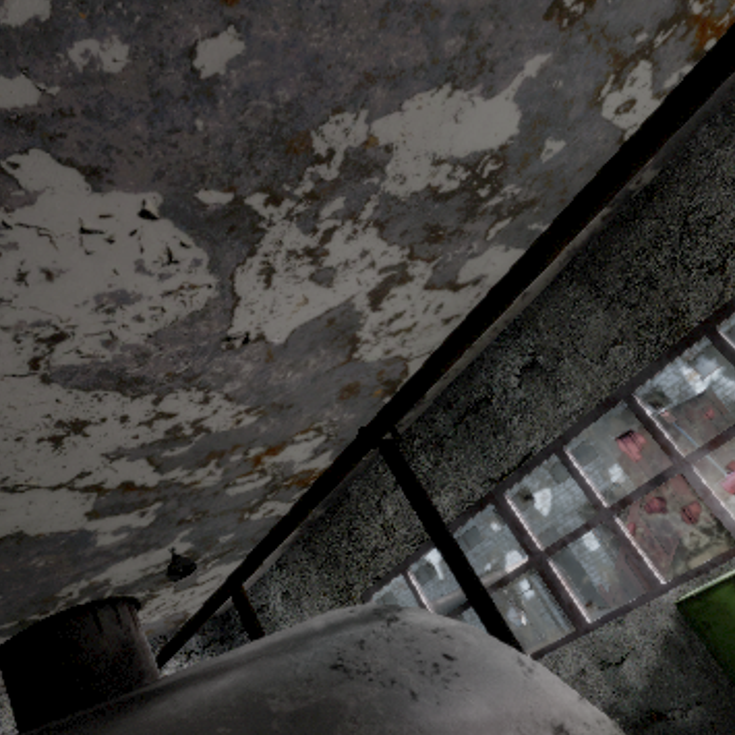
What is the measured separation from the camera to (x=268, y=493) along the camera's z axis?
36.4ft

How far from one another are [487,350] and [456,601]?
14601mm

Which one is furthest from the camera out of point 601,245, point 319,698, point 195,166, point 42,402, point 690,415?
point 690,415

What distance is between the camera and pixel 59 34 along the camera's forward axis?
146 inches

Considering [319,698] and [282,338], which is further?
[282,338]

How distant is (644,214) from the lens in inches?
354

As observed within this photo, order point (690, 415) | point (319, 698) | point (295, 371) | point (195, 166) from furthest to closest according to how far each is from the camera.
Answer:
point (690, 415) → point (295, 371) → point (195, 166) → point (319, 698)

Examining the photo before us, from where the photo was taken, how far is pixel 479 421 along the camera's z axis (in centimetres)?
1086

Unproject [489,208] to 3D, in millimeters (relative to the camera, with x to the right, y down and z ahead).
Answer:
(1300, -1709, 7483)

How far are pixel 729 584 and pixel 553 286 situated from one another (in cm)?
447

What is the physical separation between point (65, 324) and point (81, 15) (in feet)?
8.39

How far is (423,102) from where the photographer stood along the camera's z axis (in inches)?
223

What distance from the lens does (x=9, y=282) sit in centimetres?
483

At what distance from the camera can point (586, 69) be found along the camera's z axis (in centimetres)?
645

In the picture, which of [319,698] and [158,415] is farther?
[158,415]

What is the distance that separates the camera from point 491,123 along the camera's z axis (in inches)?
250

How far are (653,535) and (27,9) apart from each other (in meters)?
17.0

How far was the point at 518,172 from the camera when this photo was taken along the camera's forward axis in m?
7.23

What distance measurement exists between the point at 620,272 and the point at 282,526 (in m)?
6.44

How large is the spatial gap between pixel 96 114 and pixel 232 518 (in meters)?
8.22

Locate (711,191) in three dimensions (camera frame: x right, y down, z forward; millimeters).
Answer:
(4083, -2074, 8462)

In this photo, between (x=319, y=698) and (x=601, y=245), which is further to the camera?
(x=601, y=245)

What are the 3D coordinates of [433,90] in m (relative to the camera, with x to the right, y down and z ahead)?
(0.51, -2.23, 5.62)
